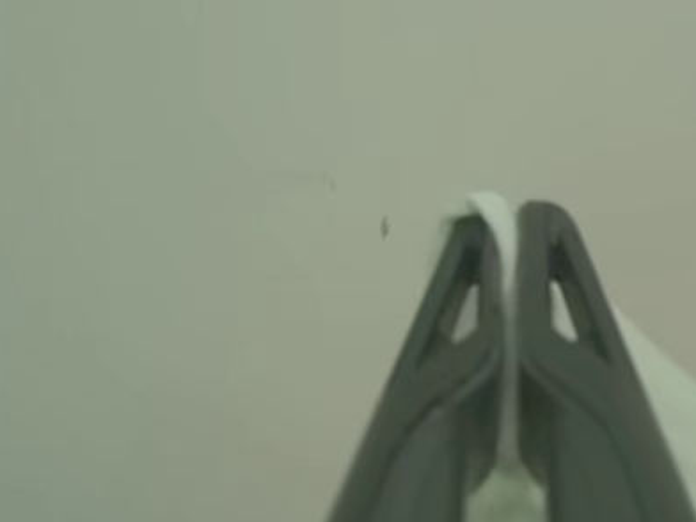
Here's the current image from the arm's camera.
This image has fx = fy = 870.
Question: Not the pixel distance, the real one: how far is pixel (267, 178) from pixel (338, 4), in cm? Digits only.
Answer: 8.5

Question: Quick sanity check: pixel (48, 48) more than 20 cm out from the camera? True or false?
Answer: true

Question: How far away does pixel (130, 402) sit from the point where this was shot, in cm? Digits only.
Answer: 41.1

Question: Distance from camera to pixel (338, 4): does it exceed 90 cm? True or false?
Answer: false

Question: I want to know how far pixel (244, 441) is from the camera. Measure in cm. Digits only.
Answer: 42.2

